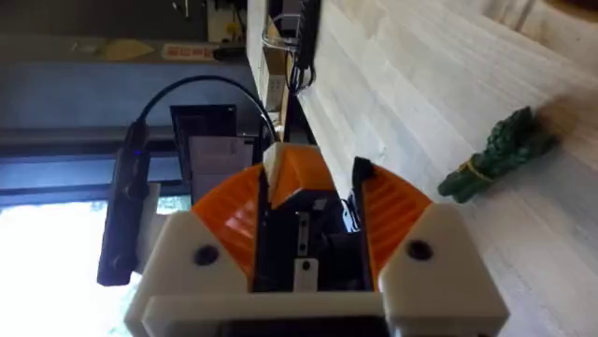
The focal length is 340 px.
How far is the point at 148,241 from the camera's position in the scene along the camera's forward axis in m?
0.300

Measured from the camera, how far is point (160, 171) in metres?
2.615

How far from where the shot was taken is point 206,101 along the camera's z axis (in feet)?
8.254

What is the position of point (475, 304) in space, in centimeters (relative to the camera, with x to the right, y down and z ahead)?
(4.9, 4.0, 9.8)

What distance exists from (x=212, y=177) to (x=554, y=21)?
3.488ft

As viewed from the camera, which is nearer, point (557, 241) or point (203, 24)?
point (557, 241)

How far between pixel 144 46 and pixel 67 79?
55.1 cm

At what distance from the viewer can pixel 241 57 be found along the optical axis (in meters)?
2.527

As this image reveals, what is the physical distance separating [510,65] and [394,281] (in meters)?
0.227

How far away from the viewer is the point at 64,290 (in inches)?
85.65

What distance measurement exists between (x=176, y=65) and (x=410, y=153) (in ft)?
7.564

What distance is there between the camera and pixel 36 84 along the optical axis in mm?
2266

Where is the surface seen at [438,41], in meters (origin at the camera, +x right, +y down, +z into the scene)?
(0.132, -0.119, 0.332)

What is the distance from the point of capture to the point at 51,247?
231.7 cm

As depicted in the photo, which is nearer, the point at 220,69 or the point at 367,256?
the point at 367,256

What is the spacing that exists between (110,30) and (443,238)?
4.069 metres

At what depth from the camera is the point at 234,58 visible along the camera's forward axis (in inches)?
98.43

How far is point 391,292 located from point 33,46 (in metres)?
3.053

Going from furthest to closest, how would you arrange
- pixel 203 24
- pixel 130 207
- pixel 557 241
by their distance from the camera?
1. pixel 203 24
2. pixel 130 207
3. pixel 557 241

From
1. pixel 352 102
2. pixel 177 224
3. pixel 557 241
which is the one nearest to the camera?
pixel 177 224

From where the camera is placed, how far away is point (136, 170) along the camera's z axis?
1.009ft

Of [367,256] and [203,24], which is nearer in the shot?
[367,256]

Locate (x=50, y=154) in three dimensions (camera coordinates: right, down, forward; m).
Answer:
(-1.798, -0.066, 2.442)
